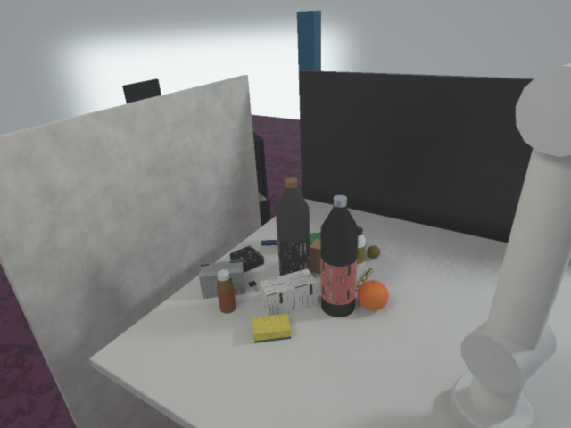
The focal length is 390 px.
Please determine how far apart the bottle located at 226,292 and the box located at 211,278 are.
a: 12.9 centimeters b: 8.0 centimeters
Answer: b
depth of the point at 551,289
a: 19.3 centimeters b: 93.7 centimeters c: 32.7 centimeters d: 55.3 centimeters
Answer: d
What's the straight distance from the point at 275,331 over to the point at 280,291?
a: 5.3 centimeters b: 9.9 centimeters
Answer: b
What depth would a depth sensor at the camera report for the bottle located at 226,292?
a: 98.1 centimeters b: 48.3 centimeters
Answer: a
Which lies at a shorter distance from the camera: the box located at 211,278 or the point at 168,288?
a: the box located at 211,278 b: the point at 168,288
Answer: a
